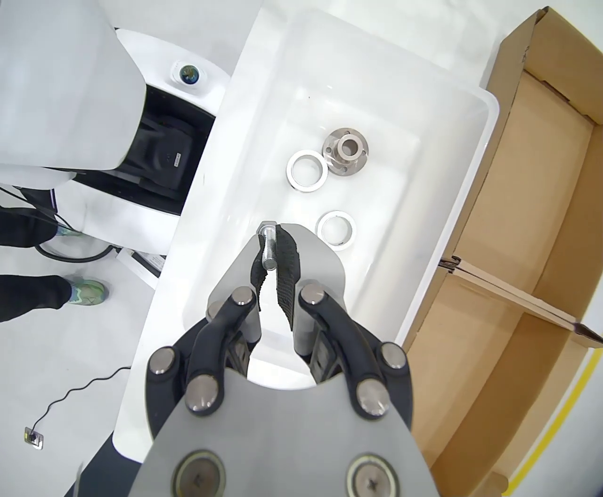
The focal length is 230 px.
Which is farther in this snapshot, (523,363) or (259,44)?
(523,363)

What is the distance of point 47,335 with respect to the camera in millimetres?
1019

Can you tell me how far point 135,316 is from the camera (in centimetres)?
102.2

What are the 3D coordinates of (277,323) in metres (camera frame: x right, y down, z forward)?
(-0.019, 0.111, 0.298)

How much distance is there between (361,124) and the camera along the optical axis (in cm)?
27.5

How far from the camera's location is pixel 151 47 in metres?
0.555

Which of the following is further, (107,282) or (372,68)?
(107,282)

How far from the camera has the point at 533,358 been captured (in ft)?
0.915

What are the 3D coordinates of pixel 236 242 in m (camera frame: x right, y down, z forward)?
(-0.069, 0.004, 0.283)

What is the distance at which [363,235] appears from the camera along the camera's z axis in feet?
0.946

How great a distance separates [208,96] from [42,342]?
1387 millimetres

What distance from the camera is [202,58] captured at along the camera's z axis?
1.846ft

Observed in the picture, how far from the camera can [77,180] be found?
21.79 inches

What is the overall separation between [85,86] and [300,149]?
226 mm

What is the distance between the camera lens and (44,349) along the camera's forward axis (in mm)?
1025

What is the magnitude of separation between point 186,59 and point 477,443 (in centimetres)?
94.3

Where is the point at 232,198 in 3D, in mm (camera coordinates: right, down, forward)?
(-73, -49, 276)

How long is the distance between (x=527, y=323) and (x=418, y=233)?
22.1 cm

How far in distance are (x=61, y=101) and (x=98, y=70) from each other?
5.0 cm

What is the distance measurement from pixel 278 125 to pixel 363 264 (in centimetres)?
20.1

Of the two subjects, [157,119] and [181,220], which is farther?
[157,119]

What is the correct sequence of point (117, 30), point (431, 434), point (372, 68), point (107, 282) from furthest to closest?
1. point (107, 282)
2. point (117, 30)
3. point (431, 434)
4. point (372, 68)

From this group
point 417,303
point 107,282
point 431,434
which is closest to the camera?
point 417,303
